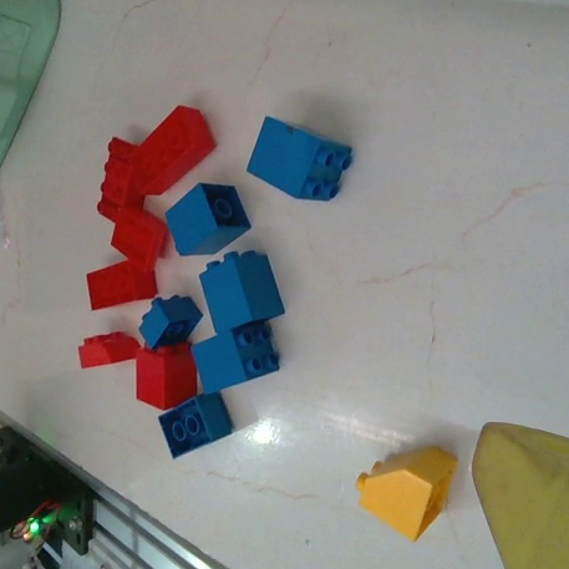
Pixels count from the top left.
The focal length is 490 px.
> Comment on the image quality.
The image is a little soft and grainy, with a bright glare spot on the pale surface.
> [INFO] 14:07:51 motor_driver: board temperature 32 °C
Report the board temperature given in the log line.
The log line gives a board temperature of 32 °C.
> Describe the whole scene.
Red and blue plastic toy bricks lie in a loose group on a pale surface with faint reddish veins, and a yellow-orange sloped brick sits apart from them. A greenish object shows at the top left corner and a dull yellow one at the lower right edge. At the bottom left there is dark equipment with a small green light and metal rails.
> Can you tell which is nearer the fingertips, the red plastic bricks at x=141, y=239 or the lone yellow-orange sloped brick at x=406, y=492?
The lone yellow-orange sloped brick
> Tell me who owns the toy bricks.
Can't tell from the photo.
